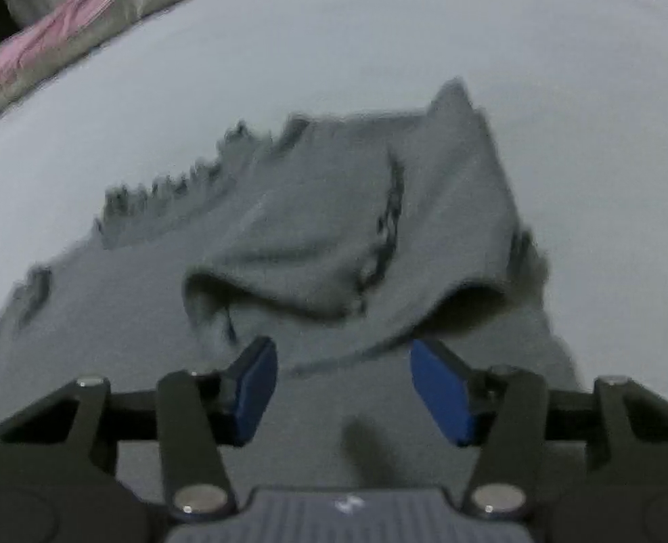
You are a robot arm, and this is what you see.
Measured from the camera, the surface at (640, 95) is 23.5 centimetres away.
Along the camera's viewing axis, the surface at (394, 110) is 31.5 centimetres out.
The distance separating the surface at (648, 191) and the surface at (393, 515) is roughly 21.3 centimetres.
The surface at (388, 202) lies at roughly 25.7 centimetres from the camera.
